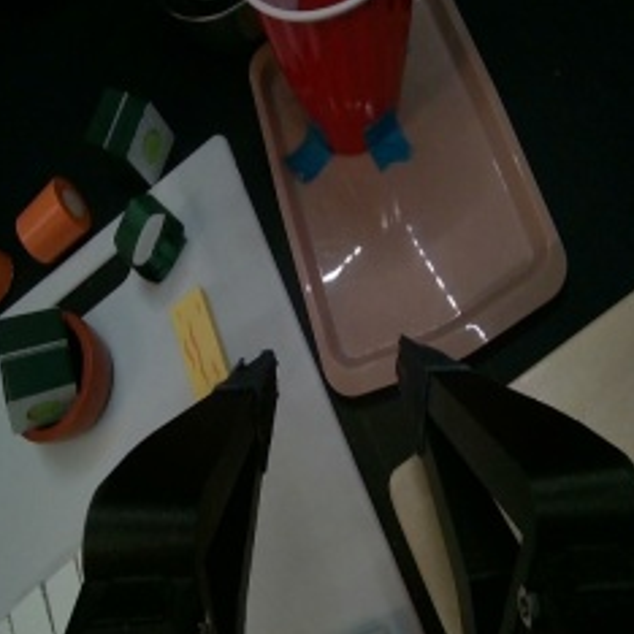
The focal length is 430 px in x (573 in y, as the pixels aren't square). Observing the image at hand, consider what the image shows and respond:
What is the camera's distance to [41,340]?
0.27 metres

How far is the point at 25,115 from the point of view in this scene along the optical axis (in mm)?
400

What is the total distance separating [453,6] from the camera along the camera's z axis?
0.29 metres

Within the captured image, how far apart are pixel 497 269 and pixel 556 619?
0.21m

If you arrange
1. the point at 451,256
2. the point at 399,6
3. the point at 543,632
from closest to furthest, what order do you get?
the point at 543,632, the point at 399,6, the point at 451,256

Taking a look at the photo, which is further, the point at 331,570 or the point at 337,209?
the point at 337,209

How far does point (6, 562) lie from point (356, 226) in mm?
298

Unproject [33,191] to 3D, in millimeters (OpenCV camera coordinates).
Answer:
(-252, -84, 374)

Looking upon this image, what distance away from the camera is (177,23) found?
31.4 cm

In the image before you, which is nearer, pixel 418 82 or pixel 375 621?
pixel 375 621

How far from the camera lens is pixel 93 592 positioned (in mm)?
71

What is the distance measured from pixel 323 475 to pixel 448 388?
0.527 ft

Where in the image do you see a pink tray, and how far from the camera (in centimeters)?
(442, 242), 26.4 centimeters

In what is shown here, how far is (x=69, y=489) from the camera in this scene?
29.4cm

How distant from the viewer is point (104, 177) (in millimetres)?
355

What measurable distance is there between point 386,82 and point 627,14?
0.16 metres

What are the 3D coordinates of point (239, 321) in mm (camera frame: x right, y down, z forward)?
(-52, 2, 289)

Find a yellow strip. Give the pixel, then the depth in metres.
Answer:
(196, 334), 0.284 metres

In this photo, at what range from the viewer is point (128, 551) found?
0.07m
